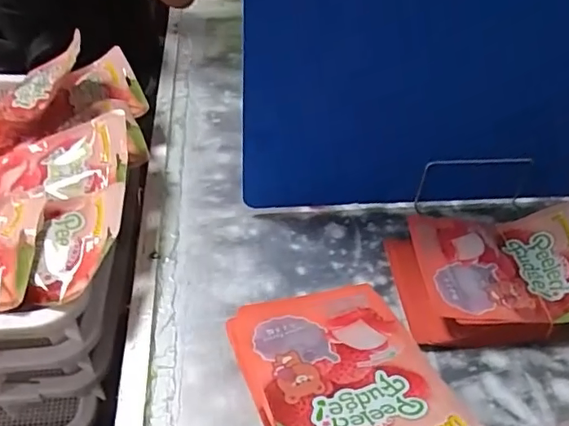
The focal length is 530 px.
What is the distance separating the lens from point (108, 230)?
569 millimetres

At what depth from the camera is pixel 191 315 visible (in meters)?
0.568

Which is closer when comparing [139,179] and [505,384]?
[505,384]

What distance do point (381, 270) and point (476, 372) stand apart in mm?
163

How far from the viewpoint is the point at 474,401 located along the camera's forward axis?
1.646 ft

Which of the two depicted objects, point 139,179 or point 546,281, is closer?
point 546,281

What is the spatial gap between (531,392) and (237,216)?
399 millimetres

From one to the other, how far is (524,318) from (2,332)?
52.0 cm

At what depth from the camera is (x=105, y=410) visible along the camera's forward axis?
0.648 metres

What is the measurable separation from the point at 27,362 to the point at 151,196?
25.4cm

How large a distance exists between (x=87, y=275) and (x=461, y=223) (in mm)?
435

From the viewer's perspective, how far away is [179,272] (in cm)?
62.0

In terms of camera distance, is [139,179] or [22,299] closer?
[22,299]

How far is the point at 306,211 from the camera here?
2.334 ft

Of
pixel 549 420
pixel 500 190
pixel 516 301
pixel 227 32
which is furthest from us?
pixel 227 32

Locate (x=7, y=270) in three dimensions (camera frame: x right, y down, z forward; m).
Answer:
(-0.277, 0.058, 0.545)

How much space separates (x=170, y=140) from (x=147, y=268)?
27.2cm

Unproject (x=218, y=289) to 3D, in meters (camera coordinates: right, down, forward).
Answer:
(-0.074, 0.087, 0.599)

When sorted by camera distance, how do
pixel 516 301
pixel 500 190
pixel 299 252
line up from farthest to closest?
1. pixel 500 190
2. pixel 299 252
3. pixel 516 301

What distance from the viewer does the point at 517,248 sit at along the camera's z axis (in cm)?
62.3

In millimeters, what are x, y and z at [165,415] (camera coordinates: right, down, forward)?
(-108, 184, 477)

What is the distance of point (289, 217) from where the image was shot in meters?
0.704

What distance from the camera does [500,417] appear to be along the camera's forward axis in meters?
0.489
